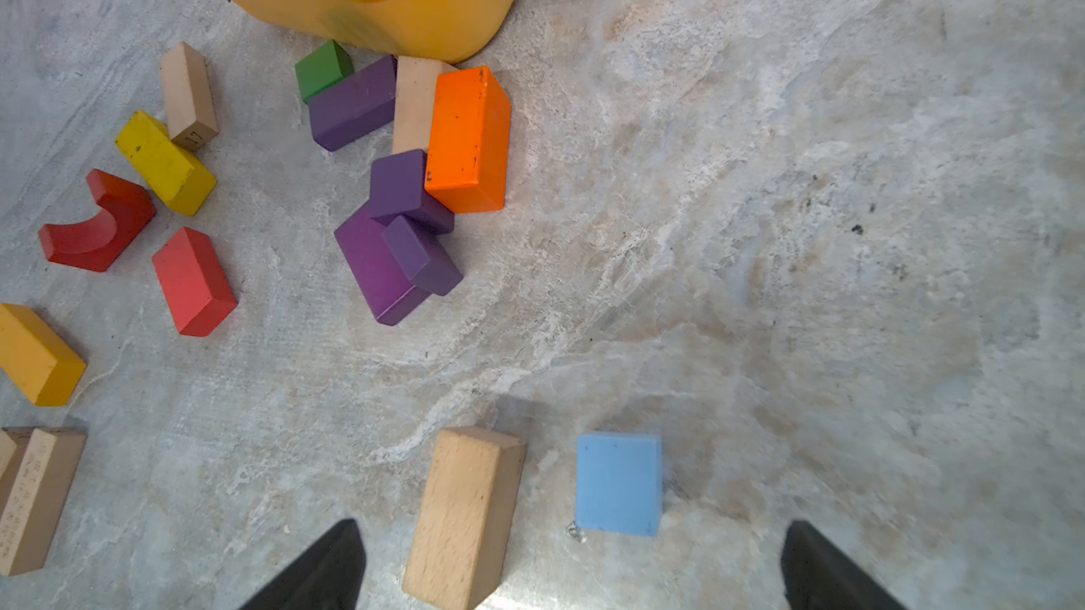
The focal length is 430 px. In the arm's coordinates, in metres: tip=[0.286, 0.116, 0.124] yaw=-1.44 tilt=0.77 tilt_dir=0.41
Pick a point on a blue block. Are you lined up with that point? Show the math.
Blue block: pixel (618, 485)
Where the gripper would land if it went straight down: (638, 491)
Offset right in the image ≈ -0.009 m
Offset up in the image ≈ 0.001 m
Image right, in the arm's axes = (cos(yaw), sin(yaw)) = (cos(-1.44), sin(-1.44)) = (0.130, -0.991)
Image up, in the arm's axes = (-sin(yaw), cos(yaw)) = (0.991, 0.130)
Move = offset right × image right + offset up × image up = -0.009 × (0.130, -0.991) + 0.001 × (0.991, 0.130) = (0.000, 0.009) m
New position = tip + move = (0.286, 0.116) + (0.000, 0.009) = (0.286, 0.125) m
Length of the move = √(0.000² + 0.009²) = 0.009 m
Lined up (within 0.02 m)? 0.009 < 0.02, so yes
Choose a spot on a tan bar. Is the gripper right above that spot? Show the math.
Tan bar: pixel (466, 520)
Where the gripper would land if it went straight down: (638, 491)
Offset right in the image ≈ -0.076 m
Offset up in the image ≈ -0.014 m
Image right, in the arm's axes = (cos(yaw), sin(yaw)) = (cos(-1.44), sin(-1.44)) = (0.130, -0.991)
Image up, in the arm's axes = (-sin(yaw), cos(yaw)) = (0.991, 0.130)
Move = offset right × image right + offset up × image up = -0.076 × (0.130, -0.991) + (-0.014) × (0.991, 0.130) = (-0.024, 0.073) m
New position = tip + move = (0.286, 0.116) + (-0.024, 0.073) = (0.262, 0.189) m
Length of the move = √((-0.024)² + 0.073²) = 0.077 m
Lined up (within 0.02 m)? 0.077 ≥ 0.02, so no
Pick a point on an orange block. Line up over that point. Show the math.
Orange block: pixel (468, 141)
Where the gripper would land if it went straight down: (638, 491)
Offset right in the image ≈ -0.083 m
Offset up in the image ≈ 0.156 m
Image right, in the arm's axes = (cos(yaw), sin(yaw)) = (cos(-1.44), sin(-1.44)) = (0.130, -0.991)
Image up, in the arm's axes = (-sin(yaw), cos(yaw)) = (0.991, 0.130)
Move = offset right × image right + offset up × image up = -0.083 × (0.130, -0.991) + 0.156 × (0.991, 0.130) = (0.144, 0.103) m
New position = tip + move = (0.286, 0.116) + (0.144, 0.103) = (0.430, 0.219) m
Length of the move = √(0.144² + 0.103²) = 0.177 m
Already lined up (within 0.02 m)? 0.177 ≥ 0.02, so no
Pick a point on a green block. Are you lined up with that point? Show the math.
Green block: pixel (324, 70)
Where the gripper would land if it went straight down: (638, 491)
Offset right in the image ≈ -0.204 m
Offset up in the image ≈ 0.236 m
Image right, in the arm's axes = (cos(yaw), sin(yaw)) = (cos(-1.44), sin(-1.44)) = (0.130, -0.991)
Image up, in the arm's axes = (-sin(yaw), cos(yaw)) = (0.991, 0.130)
Move = offset right × image right + offset up × image up = -0.204 × (0.130, -0.991) + 0.236 × (0.991, 0.130) = (0.207, 0.233) m
New position = tip + move = (0.286, 0.116) + (0.207, 0.233) = (0.493, 0.349) m
Length of the move = √(0.207² + 0.233²) = 0.312 m
Lined up (within 0.02 m)? 0.312 ≥ 0.02, so no
